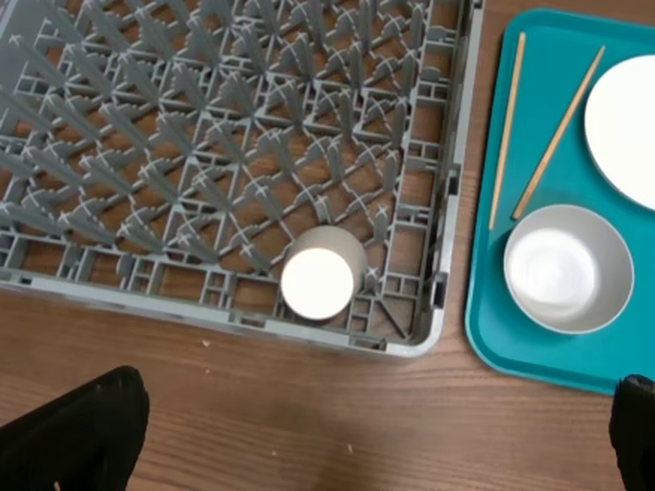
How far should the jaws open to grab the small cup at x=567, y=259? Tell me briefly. The small cup at x=567, y=259 has a width of 116 mm.
